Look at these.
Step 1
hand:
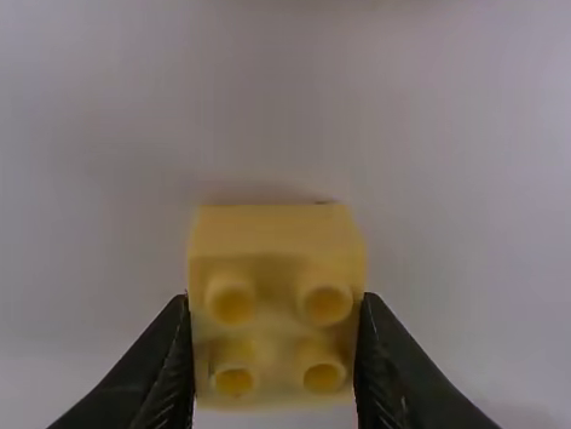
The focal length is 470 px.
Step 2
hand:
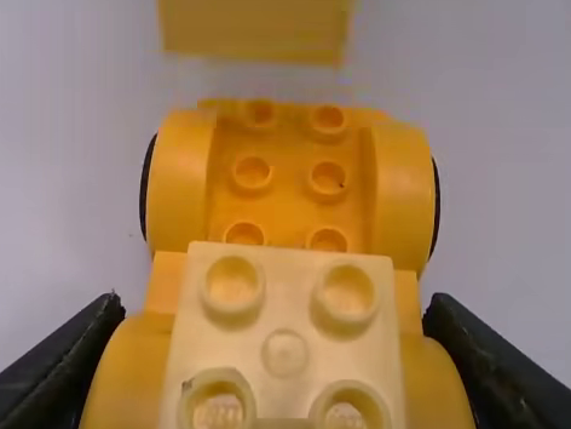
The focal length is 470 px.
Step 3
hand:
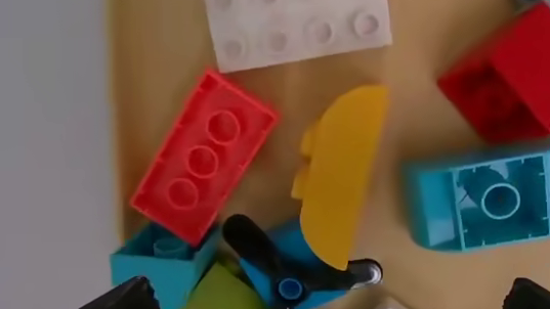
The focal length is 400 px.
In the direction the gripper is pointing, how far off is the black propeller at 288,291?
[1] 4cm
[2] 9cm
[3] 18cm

1

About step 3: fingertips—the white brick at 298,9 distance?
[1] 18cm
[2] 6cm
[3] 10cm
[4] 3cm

3

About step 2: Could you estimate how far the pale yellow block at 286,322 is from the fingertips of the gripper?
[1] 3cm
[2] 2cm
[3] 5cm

1

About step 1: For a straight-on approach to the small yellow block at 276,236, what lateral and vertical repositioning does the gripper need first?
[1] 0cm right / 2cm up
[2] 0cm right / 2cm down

1

